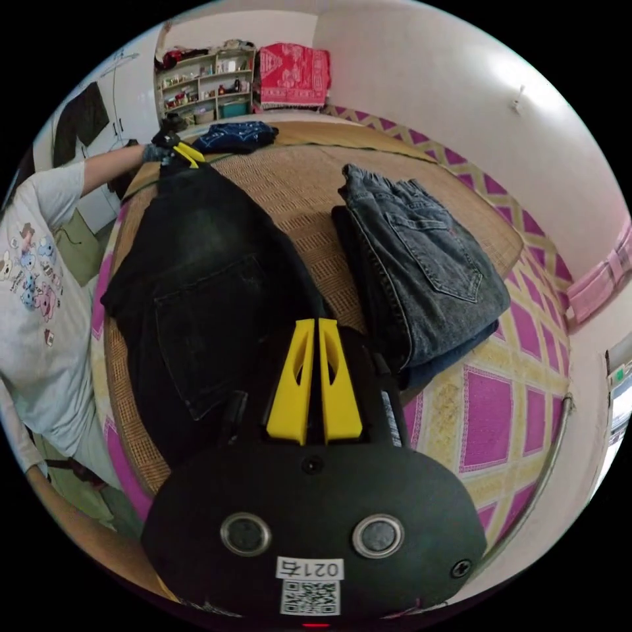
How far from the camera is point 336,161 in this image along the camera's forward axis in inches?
24.61

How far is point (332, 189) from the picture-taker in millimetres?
497

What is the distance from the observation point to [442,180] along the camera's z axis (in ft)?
2.767

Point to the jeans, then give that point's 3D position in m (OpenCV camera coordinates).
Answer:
[197, 263], at (-0.228, -0.107, 0.300)

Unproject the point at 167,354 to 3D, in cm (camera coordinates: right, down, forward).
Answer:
(-22.0, 4.9, 21.6)

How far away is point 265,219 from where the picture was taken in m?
0.374

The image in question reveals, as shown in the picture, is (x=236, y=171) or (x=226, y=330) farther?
(x=236, y=171)

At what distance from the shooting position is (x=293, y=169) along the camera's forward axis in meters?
0.538

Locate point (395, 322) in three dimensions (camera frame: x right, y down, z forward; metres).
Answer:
(0.104, 0.003, 0.237)

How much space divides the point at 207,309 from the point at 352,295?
0.248 meters

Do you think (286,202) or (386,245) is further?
(286,202)

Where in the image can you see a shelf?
[204, 86]

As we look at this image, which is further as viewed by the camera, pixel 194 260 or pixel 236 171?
pixel 236 171

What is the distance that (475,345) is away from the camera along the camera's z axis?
28.7cm

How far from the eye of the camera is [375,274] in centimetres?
27.9

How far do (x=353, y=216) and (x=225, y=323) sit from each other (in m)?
0.283

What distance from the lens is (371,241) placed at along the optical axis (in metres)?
0.285

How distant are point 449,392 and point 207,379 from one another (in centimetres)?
40.2

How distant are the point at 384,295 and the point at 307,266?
160mm
